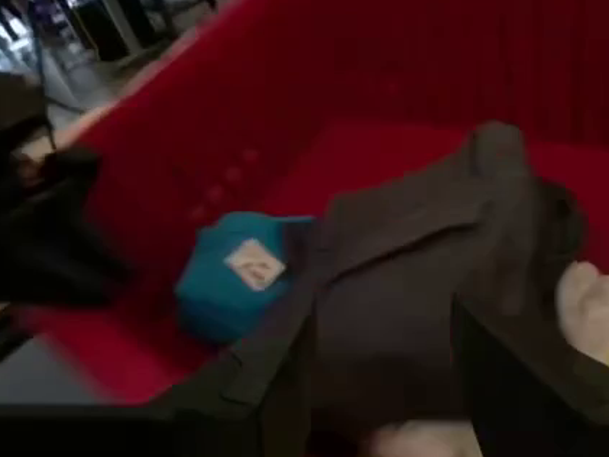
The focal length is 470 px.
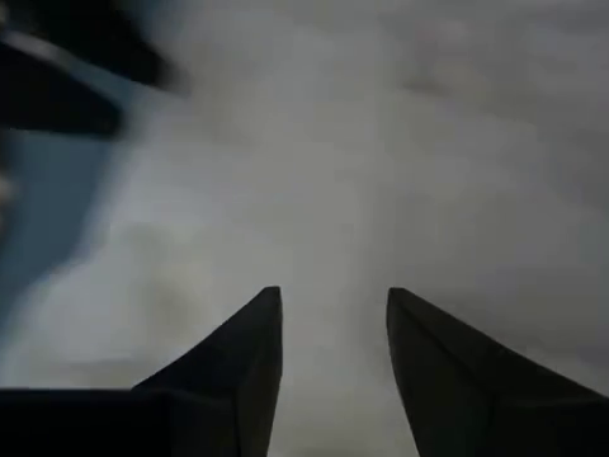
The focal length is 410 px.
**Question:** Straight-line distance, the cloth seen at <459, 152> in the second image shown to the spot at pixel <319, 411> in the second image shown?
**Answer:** Approximately 4.6in.

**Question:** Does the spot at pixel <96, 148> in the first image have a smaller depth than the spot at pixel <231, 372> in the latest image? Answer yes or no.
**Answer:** No.

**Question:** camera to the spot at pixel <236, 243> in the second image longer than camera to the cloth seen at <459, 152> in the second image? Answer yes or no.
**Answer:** Yes.

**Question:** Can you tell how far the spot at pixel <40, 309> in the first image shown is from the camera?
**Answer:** Approximately 12.0in.

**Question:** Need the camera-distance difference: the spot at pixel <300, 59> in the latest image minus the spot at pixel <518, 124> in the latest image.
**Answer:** Approximately 1.8in.

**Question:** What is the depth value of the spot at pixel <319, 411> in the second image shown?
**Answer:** Approximately 6.7in.

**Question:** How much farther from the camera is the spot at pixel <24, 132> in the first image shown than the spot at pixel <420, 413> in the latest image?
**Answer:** 7.9in.

